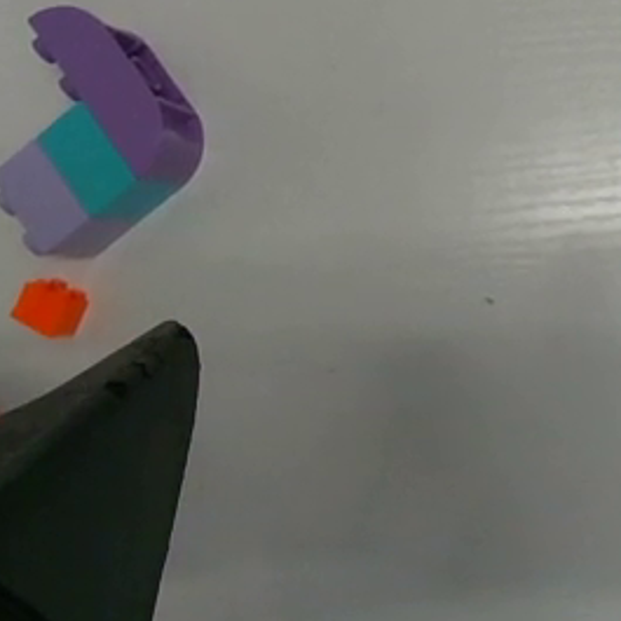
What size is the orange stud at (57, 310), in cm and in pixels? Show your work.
Real size ≈ 2.1 cm
Endpoints: (22, 293), (81, 322)
Apparent size = sqrt((81 - 22)^2 + (322 - 293)^2) = 66 px
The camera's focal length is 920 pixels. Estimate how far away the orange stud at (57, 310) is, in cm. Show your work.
Depth = focal length * real size / apparent size = 920 * 2.1 / 66 = 29.3 cm
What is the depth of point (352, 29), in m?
0.300
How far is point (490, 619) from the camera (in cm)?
28.4
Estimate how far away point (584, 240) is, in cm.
28.6
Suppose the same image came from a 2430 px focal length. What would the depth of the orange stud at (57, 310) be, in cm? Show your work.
Depth = focal length * real size / apparent size = 2430 * 2.1 / 66 = 77.3 cm
